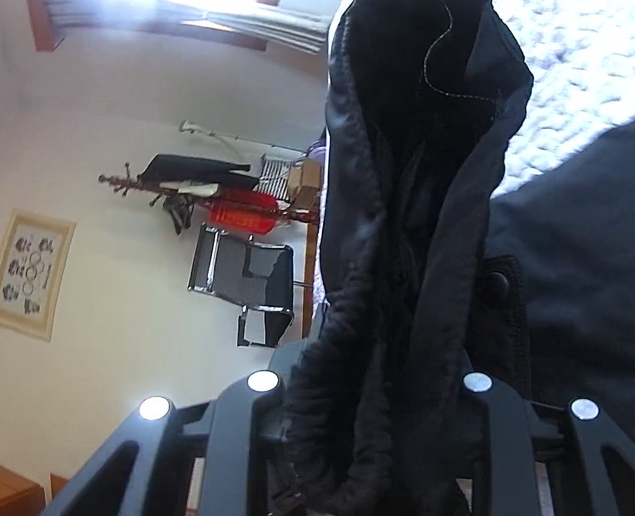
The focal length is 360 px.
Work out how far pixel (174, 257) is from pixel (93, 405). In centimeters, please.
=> 129.8 centimeters
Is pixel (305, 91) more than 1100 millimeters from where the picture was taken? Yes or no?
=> Yes
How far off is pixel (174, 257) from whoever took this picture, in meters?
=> 2.481 meters
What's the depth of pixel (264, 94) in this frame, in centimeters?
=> 246.8 centimeters
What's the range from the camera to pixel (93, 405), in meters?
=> 2.078 meters
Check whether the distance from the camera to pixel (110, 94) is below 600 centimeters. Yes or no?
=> Yes
